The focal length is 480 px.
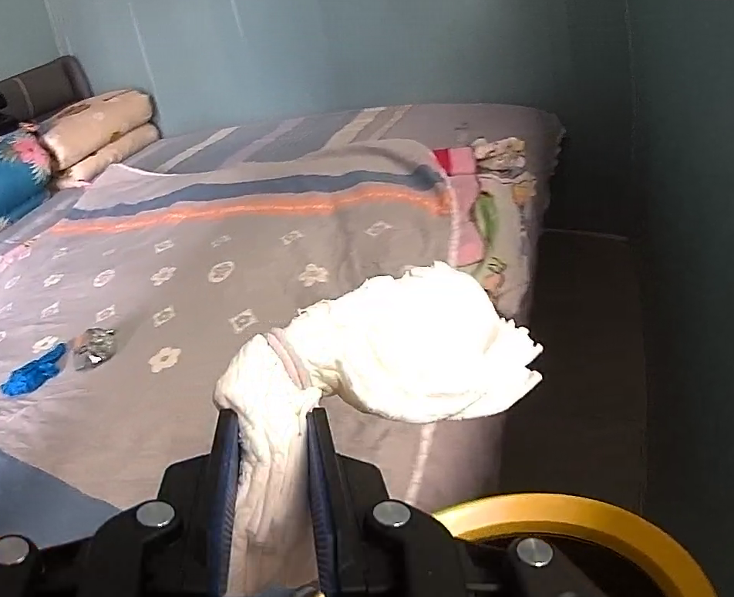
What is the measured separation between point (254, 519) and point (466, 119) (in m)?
1.419

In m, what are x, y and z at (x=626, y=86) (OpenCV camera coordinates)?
(0.890, -0.675, 1.281)

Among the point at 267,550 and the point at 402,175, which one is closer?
the point at 267,550

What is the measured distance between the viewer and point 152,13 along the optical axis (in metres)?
1.740

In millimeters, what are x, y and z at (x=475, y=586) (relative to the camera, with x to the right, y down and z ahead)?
(22, 50, 72)

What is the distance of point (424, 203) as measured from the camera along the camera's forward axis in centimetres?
76.0

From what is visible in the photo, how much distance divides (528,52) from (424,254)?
114.9 cm

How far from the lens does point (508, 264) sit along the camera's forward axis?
2.167 ft

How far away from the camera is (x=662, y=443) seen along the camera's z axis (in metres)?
0.759

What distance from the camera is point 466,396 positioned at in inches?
5.22

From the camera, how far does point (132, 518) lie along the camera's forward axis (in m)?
0.071

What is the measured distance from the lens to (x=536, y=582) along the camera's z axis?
68mm

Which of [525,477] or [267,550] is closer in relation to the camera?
[267,550]

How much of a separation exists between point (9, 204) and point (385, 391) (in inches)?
72.32

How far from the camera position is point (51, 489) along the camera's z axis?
1.294ft

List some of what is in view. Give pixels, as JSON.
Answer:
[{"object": "bin", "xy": [654, 534]}]

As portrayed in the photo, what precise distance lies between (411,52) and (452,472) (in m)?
1.504
